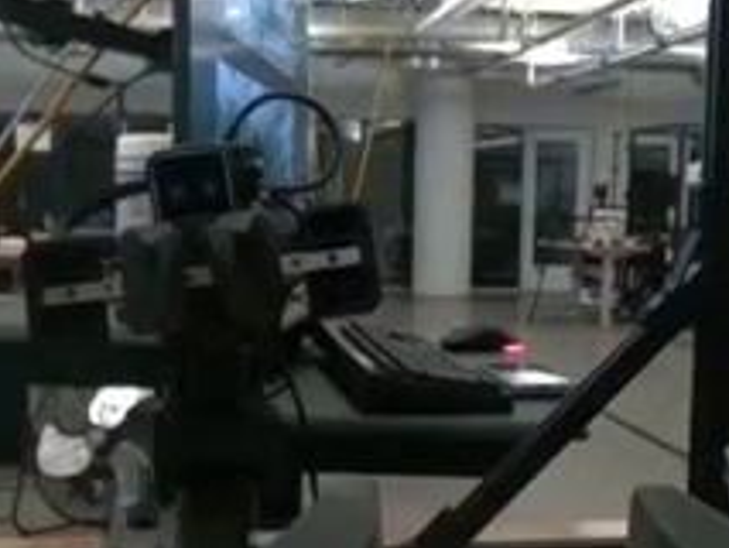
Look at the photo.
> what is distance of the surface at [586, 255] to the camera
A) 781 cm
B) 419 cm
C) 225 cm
B)
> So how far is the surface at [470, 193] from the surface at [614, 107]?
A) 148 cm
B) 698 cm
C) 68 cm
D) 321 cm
C)
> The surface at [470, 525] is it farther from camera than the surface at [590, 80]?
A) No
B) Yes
A)
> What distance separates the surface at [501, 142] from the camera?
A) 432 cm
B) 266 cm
A)
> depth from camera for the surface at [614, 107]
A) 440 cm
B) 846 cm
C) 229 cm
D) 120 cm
A)
